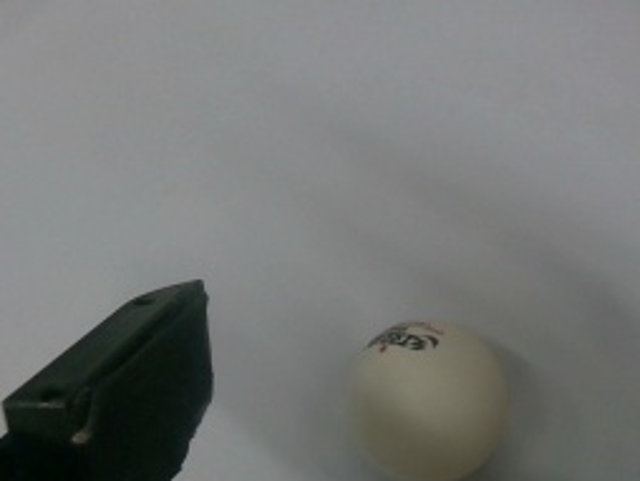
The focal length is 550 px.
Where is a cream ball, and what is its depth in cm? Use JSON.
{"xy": [429, 401], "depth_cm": 12.1}
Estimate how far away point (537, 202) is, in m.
0.18
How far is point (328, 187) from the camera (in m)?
0.19
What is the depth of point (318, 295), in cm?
17.3
